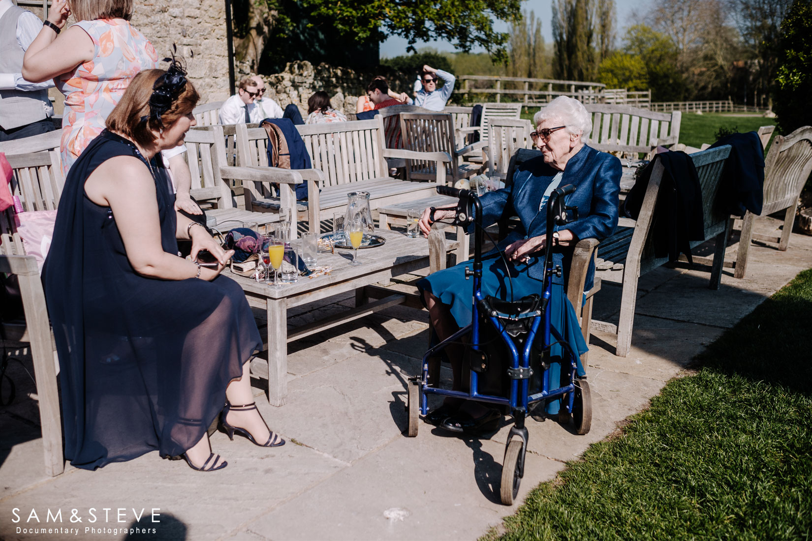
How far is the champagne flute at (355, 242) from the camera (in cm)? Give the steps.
Endpoints: (353, 218), (353, 265)
Physical size ≈ 25.1 cm
Size in the image = 265 - 218 = 47 px
Focal length ≈ 670 px
Depth = focal length * physical size / size in the image = 670 * 25.1 / 47 = 357.8 cm
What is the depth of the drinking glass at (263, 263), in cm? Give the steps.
Endpoints: (261, 249), (259, 280)
Physical size ≈ 14.7 cm
Size in the image = sqrt((261 - 259)^2 + (280 - 249)^2) = 31 px
Depth = focal length * physical size / size in the image = 670 * 14.7 / 31 = 317.7 cm
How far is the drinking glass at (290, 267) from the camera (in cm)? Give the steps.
Endpoints: (287, 243), (290, 283)
Physical size ≈ 19.2 cm
Size in the image = sqrt((290 - 287)^2 + (283 - 243)^2) = 40 px
Depth = focal length * physical size / size in the image = 670 * 19.2 / 40 = 321.6 cm
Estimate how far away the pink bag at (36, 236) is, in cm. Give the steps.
Endpoints: (39, 211), (39, 271)
Physical size ≈ 29.2 cm
Size in the image = 271 - 211 = 60 px
Depth = focal length * physical size / size in the image = 670 * 29.2 / 60 = 326.1 cm
